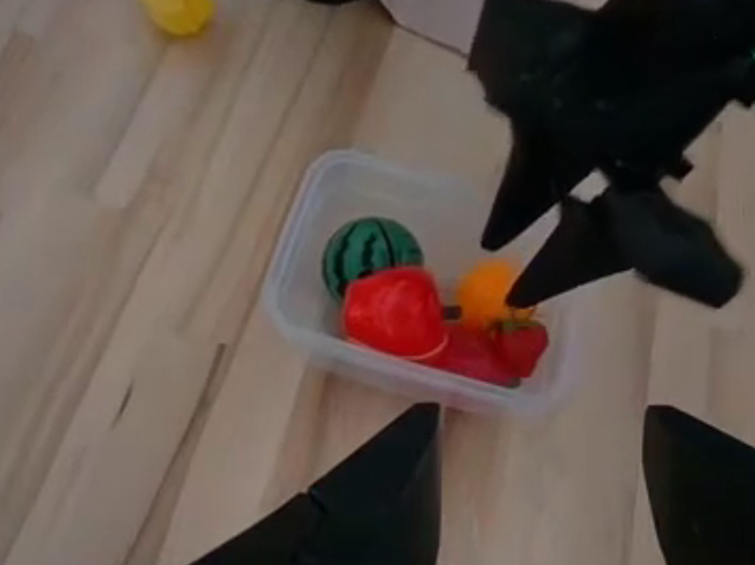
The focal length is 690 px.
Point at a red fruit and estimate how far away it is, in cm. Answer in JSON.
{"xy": [389, 310], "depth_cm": 37.2}
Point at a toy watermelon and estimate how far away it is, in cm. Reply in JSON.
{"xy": [372, 246], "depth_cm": 40.7}
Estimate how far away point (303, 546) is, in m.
0.063
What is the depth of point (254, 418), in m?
0.415
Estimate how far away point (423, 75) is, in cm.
54.4
